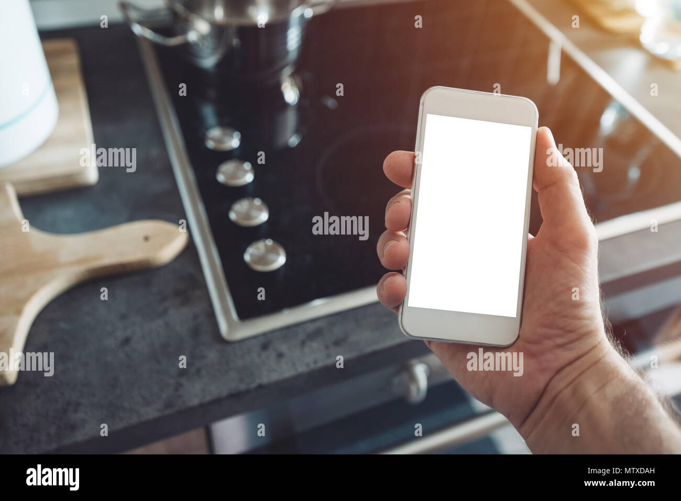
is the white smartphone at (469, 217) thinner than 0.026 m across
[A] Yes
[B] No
[B]

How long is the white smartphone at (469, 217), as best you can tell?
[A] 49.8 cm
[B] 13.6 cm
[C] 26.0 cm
[B]

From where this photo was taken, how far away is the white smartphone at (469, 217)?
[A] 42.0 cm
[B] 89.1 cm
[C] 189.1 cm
[A]

